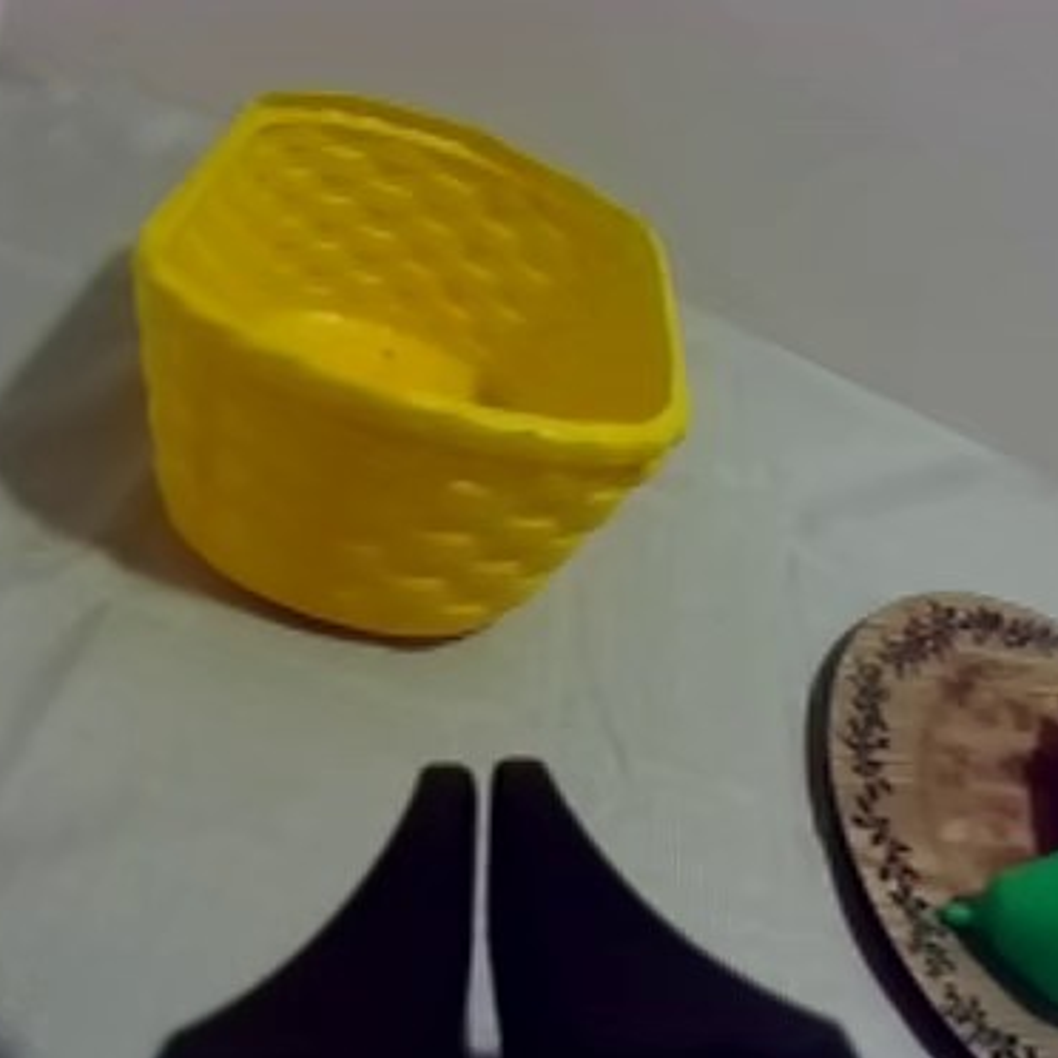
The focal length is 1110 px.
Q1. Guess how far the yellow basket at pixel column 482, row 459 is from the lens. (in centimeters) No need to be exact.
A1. 32 cm or so.

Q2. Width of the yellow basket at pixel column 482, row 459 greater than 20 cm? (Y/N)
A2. N

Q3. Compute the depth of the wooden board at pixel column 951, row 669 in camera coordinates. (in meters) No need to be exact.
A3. The camera is 0.48 m from the wooden board at pixel column 951, row 669.

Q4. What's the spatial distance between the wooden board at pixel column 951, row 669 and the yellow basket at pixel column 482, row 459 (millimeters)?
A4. Close to 285 mm.

